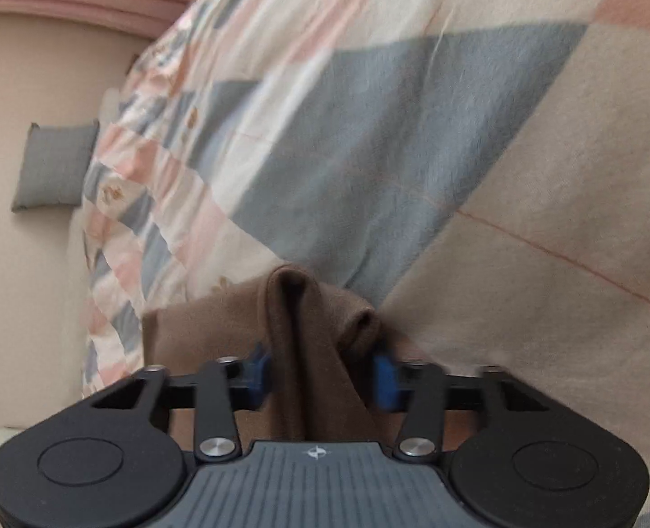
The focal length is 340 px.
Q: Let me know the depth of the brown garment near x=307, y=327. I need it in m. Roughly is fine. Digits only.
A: 0.12
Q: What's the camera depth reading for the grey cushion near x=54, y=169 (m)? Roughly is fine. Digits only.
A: 1.06
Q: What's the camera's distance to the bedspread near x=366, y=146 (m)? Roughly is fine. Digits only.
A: 0.14
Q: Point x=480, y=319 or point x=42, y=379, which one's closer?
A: point x=480, y=319
